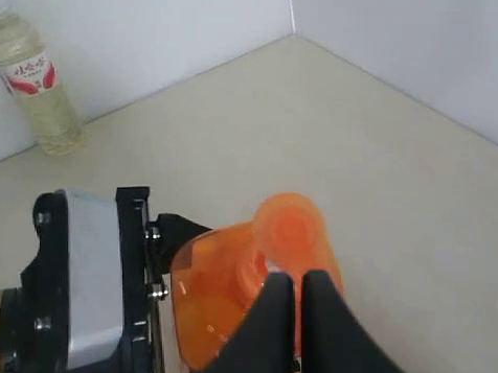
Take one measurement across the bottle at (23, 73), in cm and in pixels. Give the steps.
Real size ≈ 6.2 cm
Opposite edges: (5, 83), (50, 60)
Apparent size = √((50 - 5)² + (83 - 60)²) = 51 px
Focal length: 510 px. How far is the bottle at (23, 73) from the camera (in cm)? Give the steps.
Depth = focal length · real size / apparent size = 510 · 6.2 / 51 = 62.0 cm
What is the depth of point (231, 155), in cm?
71.1
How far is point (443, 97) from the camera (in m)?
0.685
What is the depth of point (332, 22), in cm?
82.0
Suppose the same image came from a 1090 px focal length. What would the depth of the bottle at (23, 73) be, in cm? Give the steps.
Depth = focal length · real size / apparent size = 1090 · 6.2 / 51 = 132.5 cm
